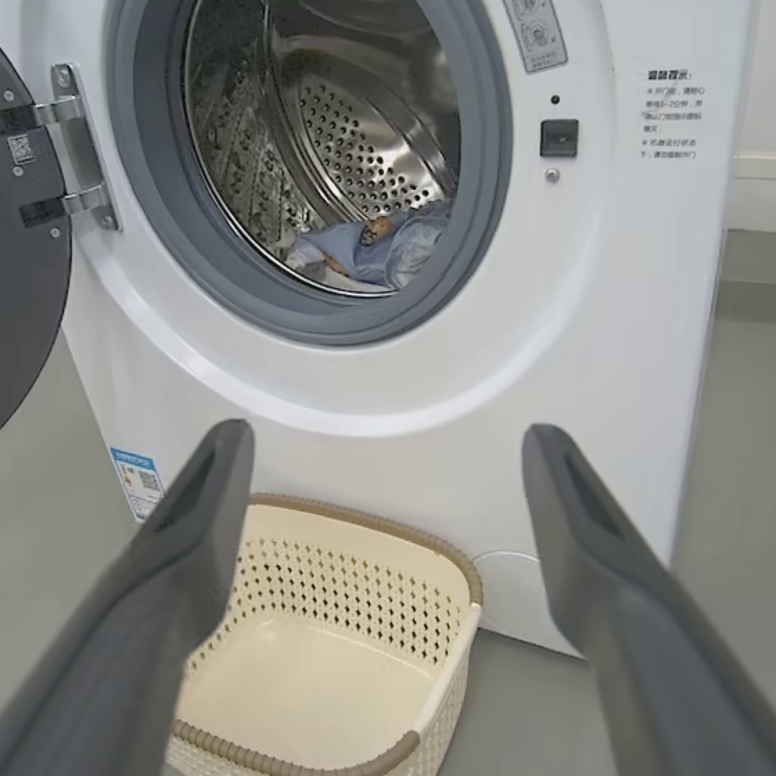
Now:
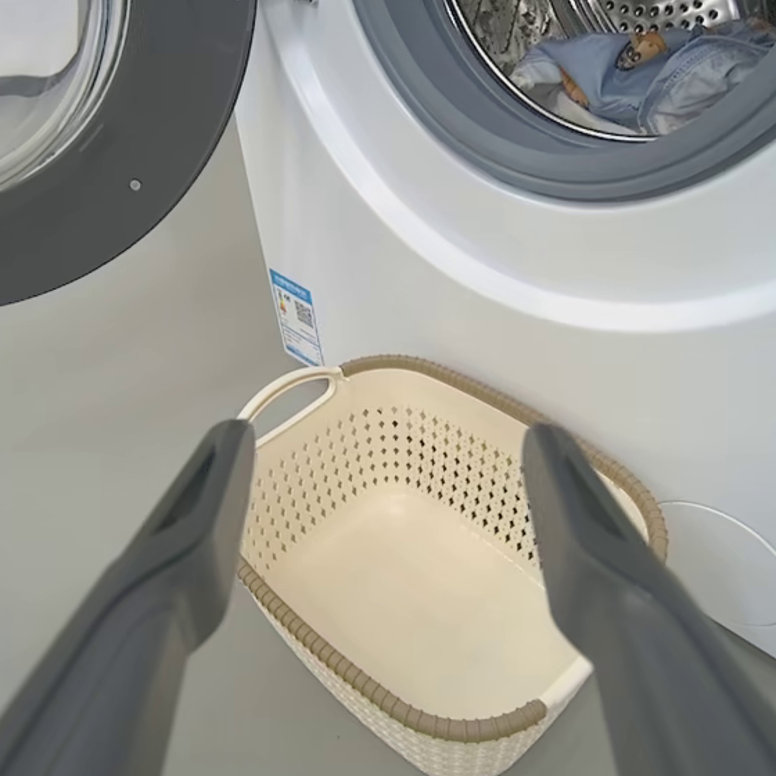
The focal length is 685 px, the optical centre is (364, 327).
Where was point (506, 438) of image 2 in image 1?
[347, 540]
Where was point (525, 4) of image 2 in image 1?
[287, 202]
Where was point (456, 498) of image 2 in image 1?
[318, 608]
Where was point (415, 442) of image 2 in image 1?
[272, 569]
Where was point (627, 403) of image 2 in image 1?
[426, 488]
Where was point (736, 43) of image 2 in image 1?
[435, 220]
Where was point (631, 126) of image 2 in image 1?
[381, 284]
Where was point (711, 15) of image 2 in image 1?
[424, 194]
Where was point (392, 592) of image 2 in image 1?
[279, 714]
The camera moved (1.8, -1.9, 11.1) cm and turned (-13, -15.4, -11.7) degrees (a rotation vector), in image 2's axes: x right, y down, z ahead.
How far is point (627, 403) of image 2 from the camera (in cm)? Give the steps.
Same point in image 1: (426, 488)
Lens distortion: small
Corrected for the turn = (426, 488) rotated by (13, 15.4, 11.7) degrees = (596, 363)
Parallax in y = 363 - 403 = -40 px
Pixels from centre = 363 - 327 = 36 px
Depth = (focal length * move down - pixels from centre * move ahead) / parallax = (685 * (-1.9) - 36 * 11.1) / (-40) = (-1301.5 - 399.6) / (-40) = -1701.1 / (-40) = 42.5 cm
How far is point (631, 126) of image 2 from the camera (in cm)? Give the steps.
Same point in image 1: (381, 284)
Lens distortion: small
Corrected for the turn = (381, 284) rotated by (13, 15.4, 11.7) degrees = (602, 142)
Parallax in x = 602 - 631 = -29 px
Pixels from centre = 602 - 364 = 238 px
Depth = (focal length * move right - pixels from centre * move ahead) / parallax = (685 * 1.8 - 238 * 11.1) / (-29) = (1233 - 2641.8) / (-29) = -1408.8 / (-29) = 48.6 cm
